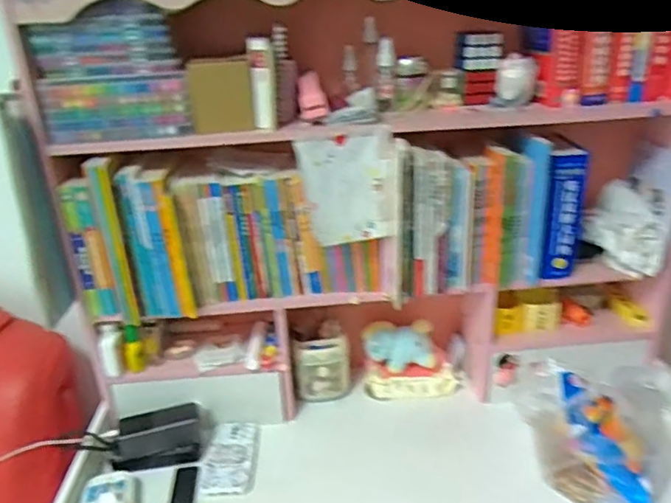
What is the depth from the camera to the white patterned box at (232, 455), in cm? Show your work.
Edges: (228, 423), (228, 495)
Physical size parallel to the image plane ≈ 12.2 cm
Size in pixels = 495 − 423 = 72 px
Focal length ≈ 570 px
Depth = focal length × physical size / size in pixels = 570 × 12.2 / 72 = 96.6 cm
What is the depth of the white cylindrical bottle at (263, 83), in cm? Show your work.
Edges: (257, 36), (268, 129)
Physical size parallel to the image plane ≈ 13.4 cm
Size in pixels = √((268 − 257)² + (129 − 36)²) = 94 px
Depth = focal length × physical size / size in pixels = 570 × 13.4 / 94 = 81.3 cm
